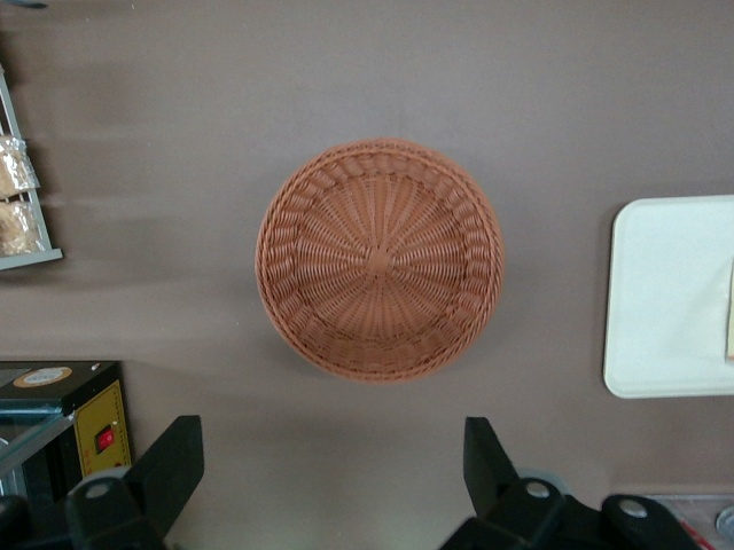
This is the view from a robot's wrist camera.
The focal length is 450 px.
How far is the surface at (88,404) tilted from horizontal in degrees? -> 87 degrees
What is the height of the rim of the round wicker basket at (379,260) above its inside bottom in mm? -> 49 millimeters
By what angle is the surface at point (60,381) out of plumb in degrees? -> 1 degree
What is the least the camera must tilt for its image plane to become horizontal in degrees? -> 11 degrees
